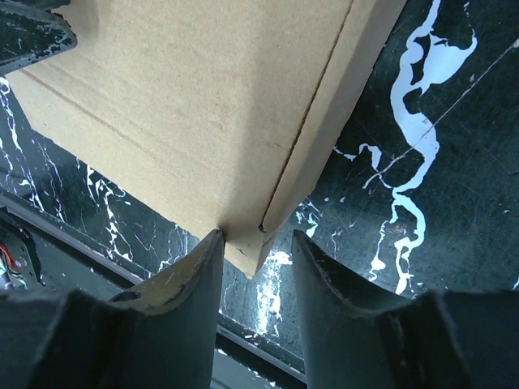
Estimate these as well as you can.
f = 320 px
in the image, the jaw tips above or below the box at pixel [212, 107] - below
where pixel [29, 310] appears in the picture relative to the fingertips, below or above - below
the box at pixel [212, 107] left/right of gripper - left
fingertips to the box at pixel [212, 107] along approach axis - 2 cm
